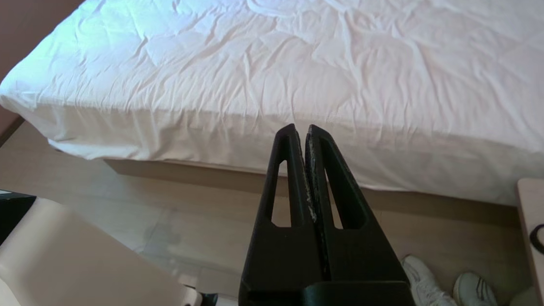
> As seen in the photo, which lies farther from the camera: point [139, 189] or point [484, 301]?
Point [139, 189] is the farther one.
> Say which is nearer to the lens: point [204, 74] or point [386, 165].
Looks like point [386, 165].
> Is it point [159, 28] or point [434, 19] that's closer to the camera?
The nearer one is point [434, 19].
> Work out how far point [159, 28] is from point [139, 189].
About 73.6 cm.
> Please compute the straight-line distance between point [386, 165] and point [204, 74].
I'd say 56.6 cm.
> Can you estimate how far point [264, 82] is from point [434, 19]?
Roughly 51.6 cm.
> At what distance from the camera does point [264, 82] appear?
I'd estimate 84.3 cm.
